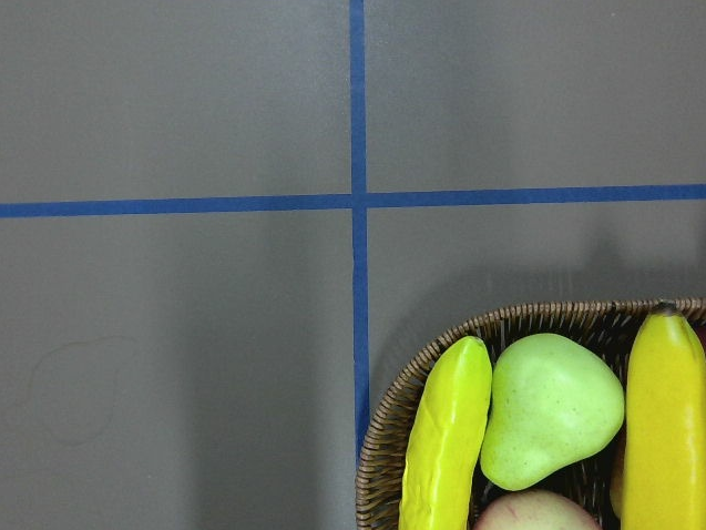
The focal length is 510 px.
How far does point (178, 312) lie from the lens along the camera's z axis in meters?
0.353

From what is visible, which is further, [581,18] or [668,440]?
[581,18]

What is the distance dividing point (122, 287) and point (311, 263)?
0.133m

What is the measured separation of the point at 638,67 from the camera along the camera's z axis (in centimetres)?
34.4

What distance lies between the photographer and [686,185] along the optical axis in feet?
1.116

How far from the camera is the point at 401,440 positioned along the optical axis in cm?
31.9

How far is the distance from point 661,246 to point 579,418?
0.151 metres

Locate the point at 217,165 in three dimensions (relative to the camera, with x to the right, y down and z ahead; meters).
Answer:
(-0.094, -0.069, 0.355)

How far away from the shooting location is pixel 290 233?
0.351 m

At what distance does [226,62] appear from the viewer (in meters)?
0.357

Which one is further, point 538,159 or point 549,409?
point 538,159

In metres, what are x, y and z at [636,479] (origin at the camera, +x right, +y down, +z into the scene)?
(0.141, 0.107, 0.254)

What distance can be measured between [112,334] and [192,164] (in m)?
0.130

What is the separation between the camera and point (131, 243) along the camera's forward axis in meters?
0.356

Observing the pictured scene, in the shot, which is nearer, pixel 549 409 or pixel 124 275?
pixel 549 409

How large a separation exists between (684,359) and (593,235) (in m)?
0.117

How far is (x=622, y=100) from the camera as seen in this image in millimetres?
344

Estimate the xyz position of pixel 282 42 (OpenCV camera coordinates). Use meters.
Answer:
(-0.049, -0.155, 0.356)

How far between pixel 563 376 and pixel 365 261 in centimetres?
14.4

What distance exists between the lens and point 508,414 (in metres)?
0.276

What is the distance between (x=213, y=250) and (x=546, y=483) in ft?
0.881
